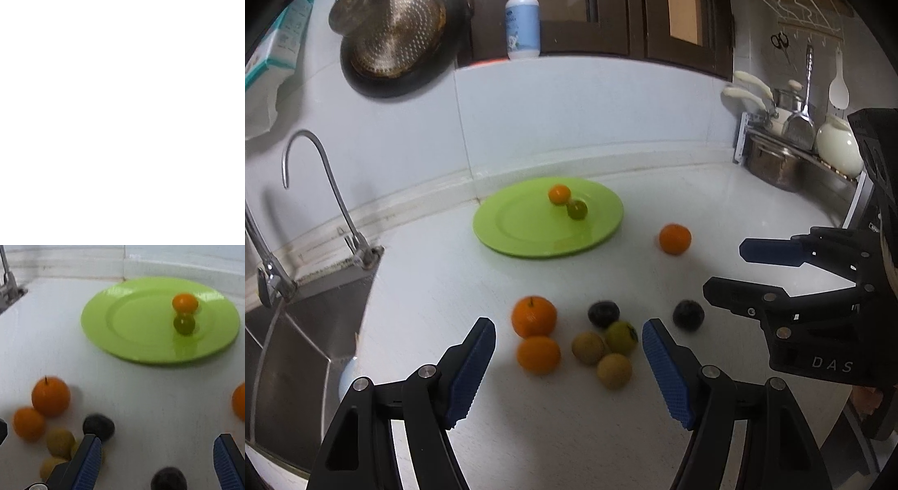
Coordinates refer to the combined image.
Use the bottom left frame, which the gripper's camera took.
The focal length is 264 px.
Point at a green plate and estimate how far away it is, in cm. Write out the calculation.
Location: (136, 340)
Opposite edges: (80, 321), (240, 321)
Size in the image = 240 - 80 = 160 px
Real size ≈ 21.4 cm
Depth = focal length * real size / size in the image = 264 * 21.4 / 160 = 35.3 cm
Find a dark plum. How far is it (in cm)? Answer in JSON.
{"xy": [168, 485], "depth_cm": 17.5}
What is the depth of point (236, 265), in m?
0.409
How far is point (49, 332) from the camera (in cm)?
35.0
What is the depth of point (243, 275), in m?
0.406
